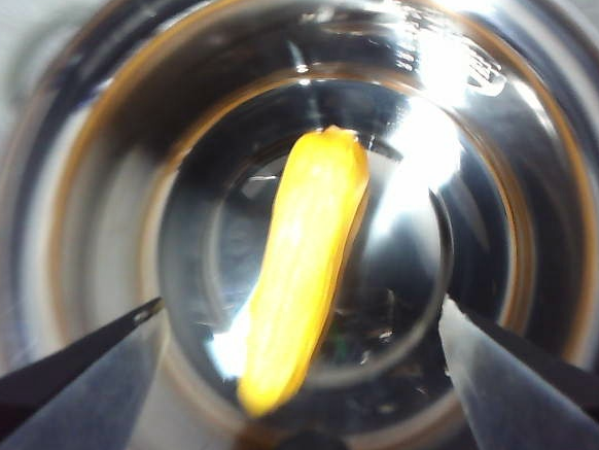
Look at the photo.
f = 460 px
**Give the depth of the yellow corn at (302, 268) relative to the camera. [centimeters] Number only.**
19.8

**Along the viewing direction, how far away is the surface at (348, 180) in centimeters? Number only.**
20.2

**From where this photo was taken, how far away is the surface at (213, 278) in centimeters? Number only.**
25.4

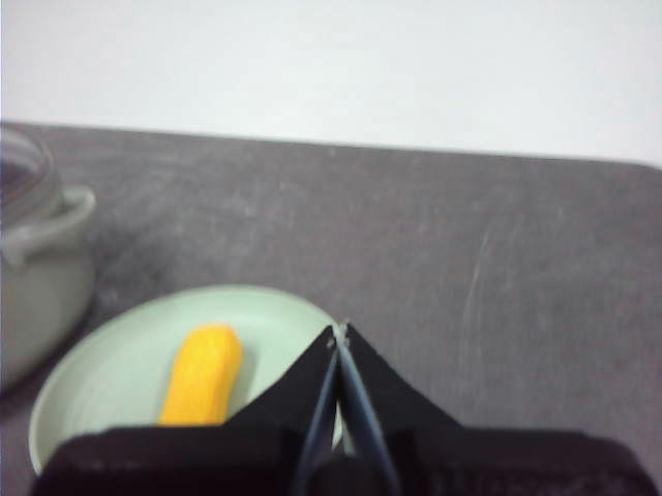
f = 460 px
**Give the depth of the corn at (202, 374) relative to the camera. [centimeters] Number only.**
29.3

**Along the viewing direction, how far away is the plate at (104, 362) in centimeters? Number only.**
33.5

**From where this photo was taken, how far away is the surface at (164, 219) in centimeters? Number only.**
55.0

